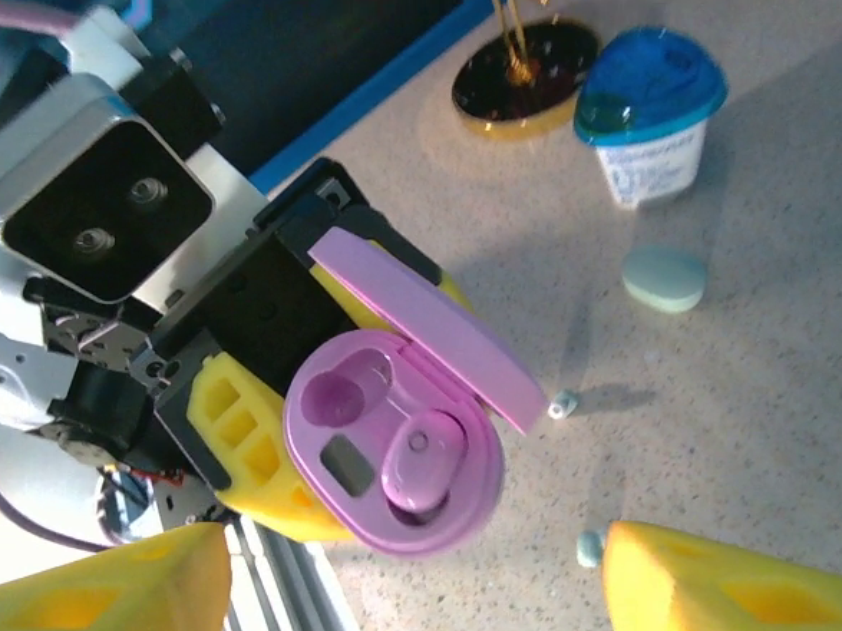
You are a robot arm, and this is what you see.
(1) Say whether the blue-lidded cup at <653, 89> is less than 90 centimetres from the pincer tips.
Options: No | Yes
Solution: Yes
